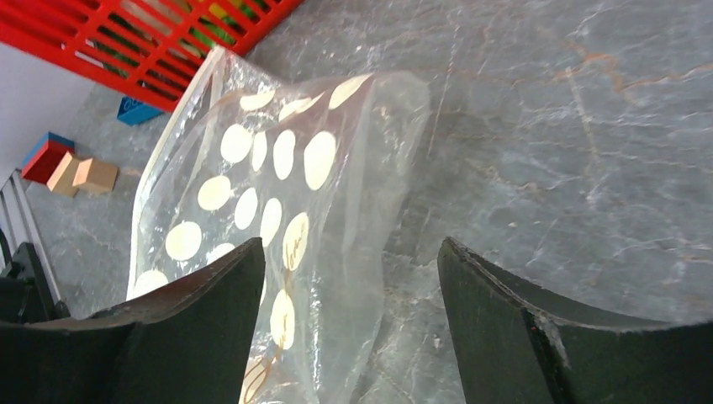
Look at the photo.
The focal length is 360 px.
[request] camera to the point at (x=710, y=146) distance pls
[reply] 0.164 m.
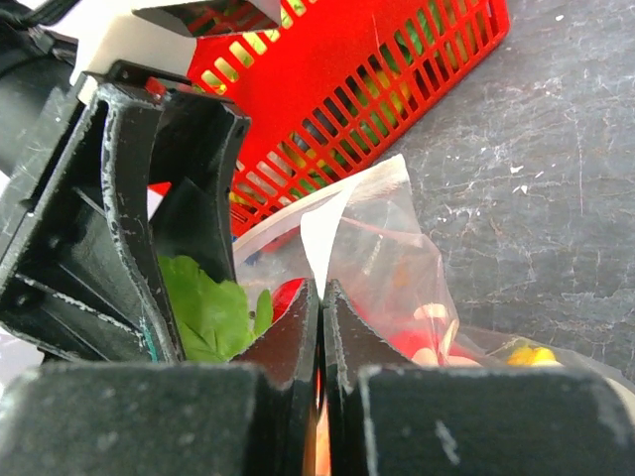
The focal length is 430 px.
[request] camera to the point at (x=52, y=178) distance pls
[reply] 0.144 m.
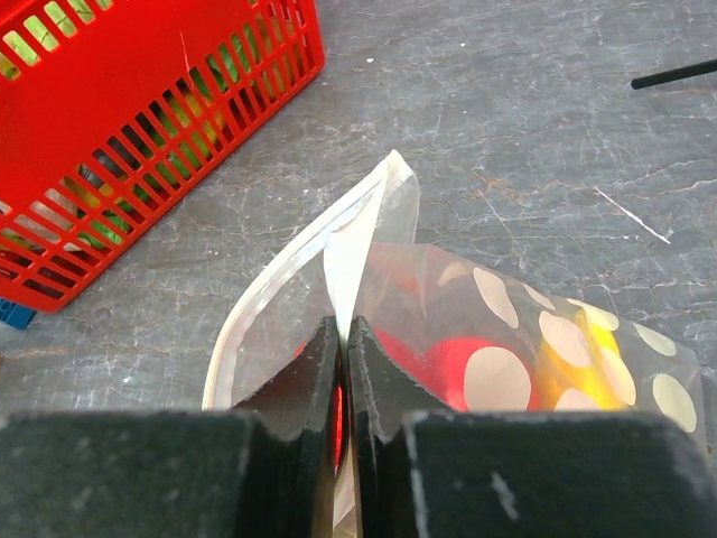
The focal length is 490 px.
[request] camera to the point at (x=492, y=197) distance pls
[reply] 0.401 m.
